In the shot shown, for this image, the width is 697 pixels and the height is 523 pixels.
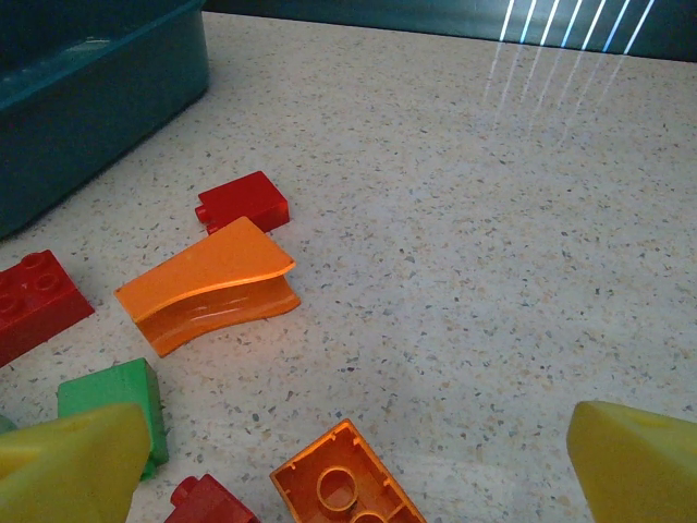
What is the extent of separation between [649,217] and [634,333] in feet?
0.292

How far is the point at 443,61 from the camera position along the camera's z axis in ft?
1.185

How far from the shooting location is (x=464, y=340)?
0.193 meters

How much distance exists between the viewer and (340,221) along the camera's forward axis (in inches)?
9.40

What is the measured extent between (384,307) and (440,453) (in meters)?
0.069

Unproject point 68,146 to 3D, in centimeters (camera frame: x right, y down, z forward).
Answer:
(-15.2, -6.4, 22.7)

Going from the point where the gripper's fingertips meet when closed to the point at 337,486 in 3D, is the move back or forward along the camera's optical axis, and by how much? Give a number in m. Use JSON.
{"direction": "forward", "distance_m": 0.042}

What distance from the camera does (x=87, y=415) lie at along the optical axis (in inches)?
3.27

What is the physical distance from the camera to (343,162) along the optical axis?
0.893 ft

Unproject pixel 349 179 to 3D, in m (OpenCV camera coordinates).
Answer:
(-0.001, -0.053, 0.262)

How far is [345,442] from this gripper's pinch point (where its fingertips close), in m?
0.057

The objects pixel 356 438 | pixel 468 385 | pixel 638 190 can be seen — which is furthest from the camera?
pixel 638 190

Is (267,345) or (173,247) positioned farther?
(173,247)

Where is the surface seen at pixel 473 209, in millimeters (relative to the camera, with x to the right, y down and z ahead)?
(72, -33, 248)

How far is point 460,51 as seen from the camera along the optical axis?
0.373 metres

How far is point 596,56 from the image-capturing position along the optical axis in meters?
0.373

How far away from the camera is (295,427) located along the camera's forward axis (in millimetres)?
167

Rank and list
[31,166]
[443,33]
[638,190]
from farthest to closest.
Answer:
[443,33], [638,190], [31,166]

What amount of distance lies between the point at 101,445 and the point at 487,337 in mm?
159

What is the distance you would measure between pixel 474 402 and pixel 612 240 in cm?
13.3

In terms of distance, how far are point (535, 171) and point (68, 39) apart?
0.368 meters

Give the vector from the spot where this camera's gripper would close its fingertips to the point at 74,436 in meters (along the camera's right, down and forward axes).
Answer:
(-0.049, -0.005, -0.019)

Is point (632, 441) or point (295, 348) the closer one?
point (632, 441)

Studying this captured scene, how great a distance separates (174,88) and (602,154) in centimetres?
29.1

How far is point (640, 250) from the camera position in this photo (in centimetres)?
23.1

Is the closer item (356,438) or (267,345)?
(356,438)

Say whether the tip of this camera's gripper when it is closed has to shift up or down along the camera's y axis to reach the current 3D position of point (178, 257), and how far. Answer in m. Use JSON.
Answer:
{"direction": "up", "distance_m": 0.038}
